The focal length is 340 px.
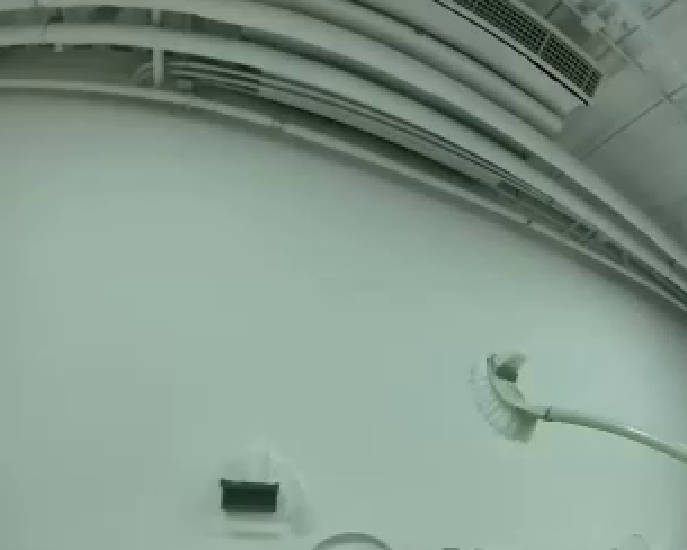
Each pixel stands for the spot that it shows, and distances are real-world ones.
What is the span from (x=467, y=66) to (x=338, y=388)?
4.448 ft

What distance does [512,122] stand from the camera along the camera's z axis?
1.345 m

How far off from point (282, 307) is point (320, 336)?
0.577 ft

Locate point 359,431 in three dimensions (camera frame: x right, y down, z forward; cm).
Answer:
(3.4, 56.0, 116.7)

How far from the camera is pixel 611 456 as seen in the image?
1.326 m

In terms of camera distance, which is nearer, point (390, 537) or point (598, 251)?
point (390, 537)

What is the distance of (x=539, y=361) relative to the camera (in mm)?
1485

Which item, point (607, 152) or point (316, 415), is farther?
point (607, 152)

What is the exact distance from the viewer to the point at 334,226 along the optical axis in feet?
4.961

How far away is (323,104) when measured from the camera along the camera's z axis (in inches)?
62.83

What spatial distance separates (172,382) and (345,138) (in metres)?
1.216

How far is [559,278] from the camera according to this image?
5.788 feet

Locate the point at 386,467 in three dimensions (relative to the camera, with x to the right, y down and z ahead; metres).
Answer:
(0.125, 0.700, 1.122)

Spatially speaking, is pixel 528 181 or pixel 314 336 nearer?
pixel 314 336

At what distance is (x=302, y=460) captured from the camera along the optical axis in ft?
3.561

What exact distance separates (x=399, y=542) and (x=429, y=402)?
56.9 centimetres

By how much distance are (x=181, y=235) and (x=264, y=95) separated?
72.3cm

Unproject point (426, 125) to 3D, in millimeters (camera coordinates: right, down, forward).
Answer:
(318, -653, 1462)

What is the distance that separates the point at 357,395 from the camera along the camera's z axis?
1227 millimetres

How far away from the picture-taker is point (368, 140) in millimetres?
1669

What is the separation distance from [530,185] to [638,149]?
0.716m
